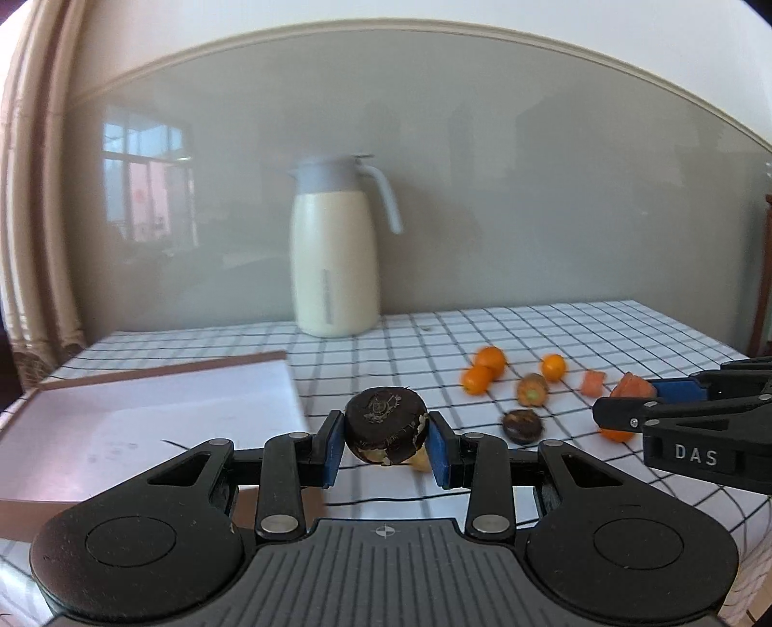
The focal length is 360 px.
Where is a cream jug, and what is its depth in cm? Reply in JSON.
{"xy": [335, 246], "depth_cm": 50.3}
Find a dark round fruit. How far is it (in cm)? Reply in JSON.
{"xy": [385, 425], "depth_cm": 14.1}
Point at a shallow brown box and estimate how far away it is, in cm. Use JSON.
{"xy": [159, 371], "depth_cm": 34.3}
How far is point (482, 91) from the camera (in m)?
0.546
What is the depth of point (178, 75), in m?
0.484
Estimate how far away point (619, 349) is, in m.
0.452
